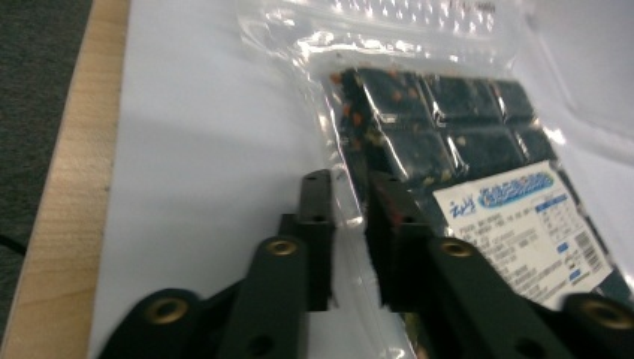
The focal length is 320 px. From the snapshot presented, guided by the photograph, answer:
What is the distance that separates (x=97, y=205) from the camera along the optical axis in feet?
0.288

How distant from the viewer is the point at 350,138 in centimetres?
11.3

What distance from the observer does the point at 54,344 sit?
0.076 meters

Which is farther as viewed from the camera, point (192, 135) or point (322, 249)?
point (192, 135)

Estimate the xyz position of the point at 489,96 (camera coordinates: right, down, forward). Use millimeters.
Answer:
(89, -42, 164)

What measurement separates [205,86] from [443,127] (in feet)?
0.295

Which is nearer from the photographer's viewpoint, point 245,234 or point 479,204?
point 245,234

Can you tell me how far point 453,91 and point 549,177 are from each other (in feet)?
0.222

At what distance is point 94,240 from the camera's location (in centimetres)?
8.5

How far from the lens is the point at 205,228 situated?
96 millimetres

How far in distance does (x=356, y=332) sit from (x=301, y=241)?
0.044 metres

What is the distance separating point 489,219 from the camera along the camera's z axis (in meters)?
0.130

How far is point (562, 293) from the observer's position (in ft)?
0.398

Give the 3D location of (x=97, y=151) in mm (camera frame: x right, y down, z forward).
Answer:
(-62, -8, 91)

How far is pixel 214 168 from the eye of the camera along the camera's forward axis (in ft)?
0.338

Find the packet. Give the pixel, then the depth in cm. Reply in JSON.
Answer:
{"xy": [462, 141], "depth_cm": 13.0}

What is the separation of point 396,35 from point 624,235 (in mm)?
202

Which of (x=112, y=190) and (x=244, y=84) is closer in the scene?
(x=112, y=190)
